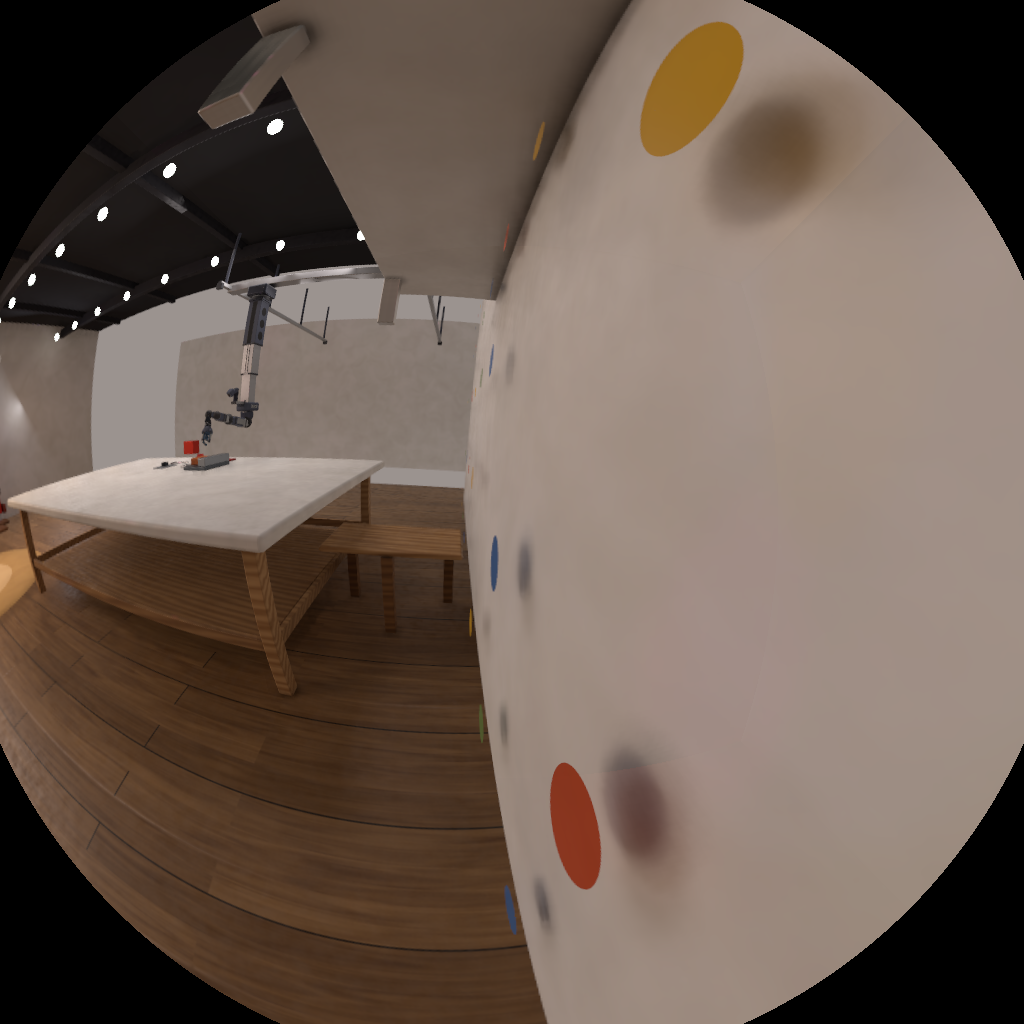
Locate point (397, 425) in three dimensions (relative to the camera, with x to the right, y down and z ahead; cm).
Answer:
(-256.7, -193.9, 713.4)

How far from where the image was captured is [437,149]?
329 millimetres

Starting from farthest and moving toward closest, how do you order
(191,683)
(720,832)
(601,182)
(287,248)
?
(287,248)
(191,683)
(601,182)
(720,832)

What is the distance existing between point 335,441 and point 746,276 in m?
8.20

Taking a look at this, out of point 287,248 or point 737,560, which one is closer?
point 737,560

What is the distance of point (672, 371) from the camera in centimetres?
13.4

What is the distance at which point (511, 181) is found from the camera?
1.408 feet

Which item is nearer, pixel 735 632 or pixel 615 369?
pixel 735 632

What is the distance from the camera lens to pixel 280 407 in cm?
650.3

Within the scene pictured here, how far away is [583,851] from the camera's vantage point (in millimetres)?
91

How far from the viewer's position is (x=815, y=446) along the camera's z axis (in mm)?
65

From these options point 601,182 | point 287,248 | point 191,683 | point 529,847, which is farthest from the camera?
point 287,248

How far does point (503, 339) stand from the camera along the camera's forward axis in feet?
2.59

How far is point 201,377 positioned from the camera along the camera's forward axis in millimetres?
5771

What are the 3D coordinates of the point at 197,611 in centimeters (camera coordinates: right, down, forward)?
(-154.4, 48.9, 110.1)

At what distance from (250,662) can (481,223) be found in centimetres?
193.4

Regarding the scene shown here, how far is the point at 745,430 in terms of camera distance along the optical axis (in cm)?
9.3

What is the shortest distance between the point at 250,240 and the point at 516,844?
16.766 ft

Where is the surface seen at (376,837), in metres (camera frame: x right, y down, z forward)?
(-0.400, 0.960, 0.609)

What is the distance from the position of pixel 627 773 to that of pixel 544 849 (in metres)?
0.23

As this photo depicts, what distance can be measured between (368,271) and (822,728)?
3.27 m

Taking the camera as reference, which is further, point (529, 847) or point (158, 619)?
point (158, 619)

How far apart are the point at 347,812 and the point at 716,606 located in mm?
1212
